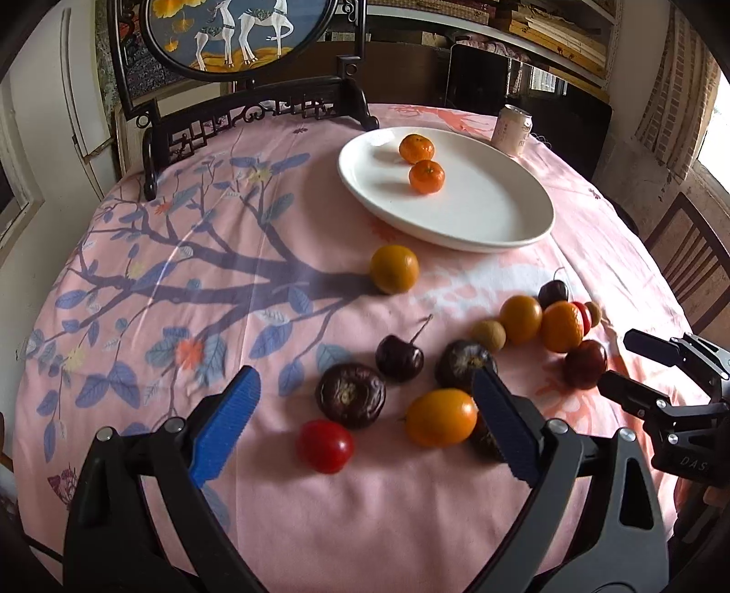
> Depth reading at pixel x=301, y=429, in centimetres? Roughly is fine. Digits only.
13
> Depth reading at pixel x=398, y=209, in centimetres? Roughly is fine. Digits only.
27
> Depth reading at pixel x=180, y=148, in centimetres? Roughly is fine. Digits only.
33
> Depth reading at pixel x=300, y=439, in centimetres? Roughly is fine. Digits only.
13
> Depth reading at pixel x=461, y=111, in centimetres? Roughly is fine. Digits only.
56
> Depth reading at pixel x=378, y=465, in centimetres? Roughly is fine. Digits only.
14
